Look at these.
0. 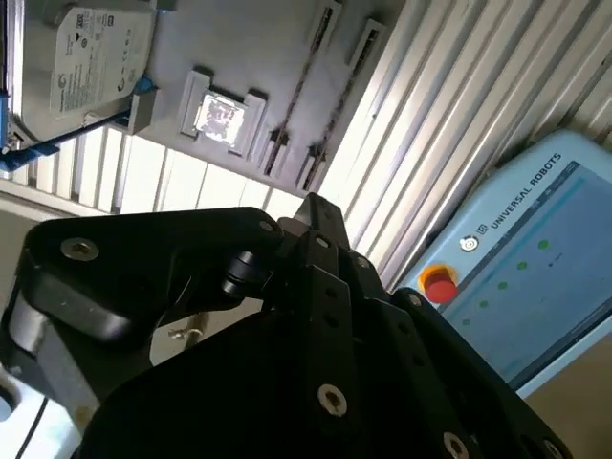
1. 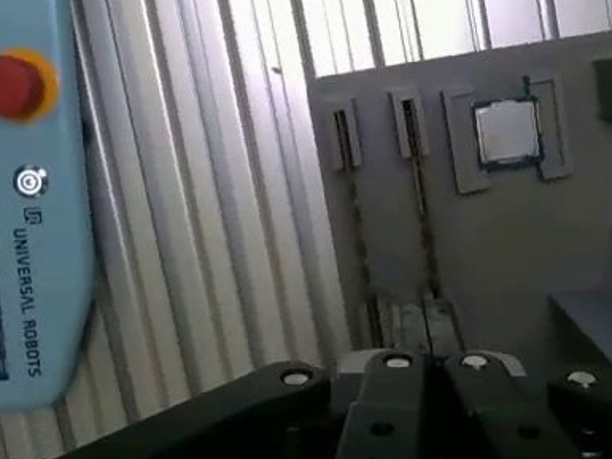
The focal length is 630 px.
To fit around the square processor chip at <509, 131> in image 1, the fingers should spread 3.3cm.
